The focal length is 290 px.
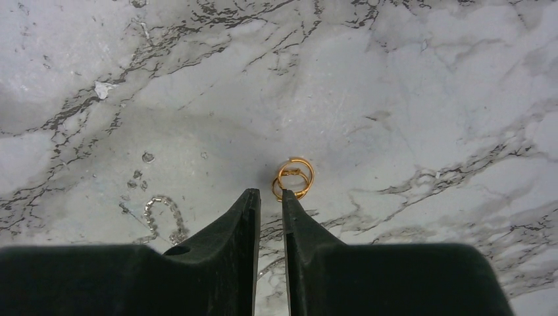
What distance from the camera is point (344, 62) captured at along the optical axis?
0.140m

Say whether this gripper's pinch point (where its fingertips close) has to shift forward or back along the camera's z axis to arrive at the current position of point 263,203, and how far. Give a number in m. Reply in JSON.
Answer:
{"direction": "forward", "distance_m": 0.019}

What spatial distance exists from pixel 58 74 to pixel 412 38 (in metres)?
0.165

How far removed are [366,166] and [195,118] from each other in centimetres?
10.0

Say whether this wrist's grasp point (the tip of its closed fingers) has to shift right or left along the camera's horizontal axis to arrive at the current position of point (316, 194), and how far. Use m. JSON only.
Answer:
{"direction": "right", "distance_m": 0.027}

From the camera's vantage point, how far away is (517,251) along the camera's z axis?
0.221 meters

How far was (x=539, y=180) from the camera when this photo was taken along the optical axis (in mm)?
192

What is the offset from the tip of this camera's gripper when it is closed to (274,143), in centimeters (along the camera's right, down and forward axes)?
(0.2, -2.7, 0.4)

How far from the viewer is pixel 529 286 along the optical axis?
0.243 meters

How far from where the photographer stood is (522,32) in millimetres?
146

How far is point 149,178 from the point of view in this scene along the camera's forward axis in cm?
15.2

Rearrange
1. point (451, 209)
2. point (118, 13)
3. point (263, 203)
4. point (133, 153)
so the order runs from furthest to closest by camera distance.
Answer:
point (451, 209) > point (263, 203) > point (133, 153) > point (118, 13)

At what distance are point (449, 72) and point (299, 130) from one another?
85 mm

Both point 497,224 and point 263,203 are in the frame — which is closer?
point 263,203

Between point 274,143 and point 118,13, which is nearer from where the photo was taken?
point 118,13

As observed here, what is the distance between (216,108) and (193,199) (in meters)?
0.055

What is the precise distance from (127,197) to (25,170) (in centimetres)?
4.8

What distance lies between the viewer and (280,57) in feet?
0.442

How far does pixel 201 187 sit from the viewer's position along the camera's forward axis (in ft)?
0.519

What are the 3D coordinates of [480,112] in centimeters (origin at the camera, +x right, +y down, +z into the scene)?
(11.5, -2.7, 16.3)

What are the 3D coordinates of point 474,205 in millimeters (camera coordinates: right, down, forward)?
(133, 31, 193)

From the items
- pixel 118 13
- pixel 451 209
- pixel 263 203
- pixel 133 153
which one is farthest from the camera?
pixel 451 209

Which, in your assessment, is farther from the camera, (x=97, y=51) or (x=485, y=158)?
(x=485, y=158)

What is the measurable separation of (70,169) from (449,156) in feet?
0.693

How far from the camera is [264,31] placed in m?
0.129

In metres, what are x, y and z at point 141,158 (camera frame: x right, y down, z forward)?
(-0.072, -0.001, 0.146)

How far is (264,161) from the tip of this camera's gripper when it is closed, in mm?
20
